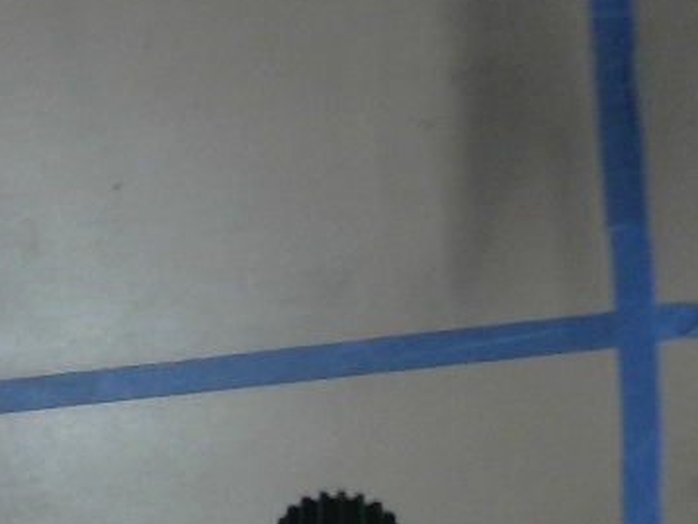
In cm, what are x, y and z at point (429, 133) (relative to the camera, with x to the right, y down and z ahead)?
(1.9, -3.1, 22.0)

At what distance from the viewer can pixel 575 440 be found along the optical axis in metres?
0.246

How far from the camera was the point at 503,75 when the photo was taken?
216mm

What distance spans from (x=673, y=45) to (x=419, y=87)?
58 mm

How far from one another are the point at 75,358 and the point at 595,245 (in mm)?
138

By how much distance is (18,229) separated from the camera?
0.747 feet

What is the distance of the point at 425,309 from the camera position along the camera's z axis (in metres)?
0.234

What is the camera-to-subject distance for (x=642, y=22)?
0.696ft

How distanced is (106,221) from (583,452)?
140 millimetres

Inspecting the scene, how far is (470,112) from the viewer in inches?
8.60

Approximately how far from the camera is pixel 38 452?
0.813ft

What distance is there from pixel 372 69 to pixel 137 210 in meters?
0.068

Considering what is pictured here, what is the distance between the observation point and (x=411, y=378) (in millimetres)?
240

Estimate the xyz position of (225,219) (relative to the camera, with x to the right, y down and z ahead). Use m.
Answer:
(-0.031, -0.011, 0.227)

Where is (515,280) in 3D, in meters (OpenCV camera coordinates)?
(0.042, 0.005, 0.232)

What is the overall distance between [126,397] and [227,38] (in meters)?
0.100

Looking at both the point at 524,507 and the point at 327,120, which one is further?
the point at 524,507

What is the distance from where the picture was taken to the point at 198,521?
0.254 meters

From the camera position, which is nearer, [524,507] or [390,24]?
[390,24]

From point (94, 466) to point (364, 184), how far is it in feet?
0.362

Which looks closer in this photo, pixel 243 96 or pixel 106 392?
pixel 243 96
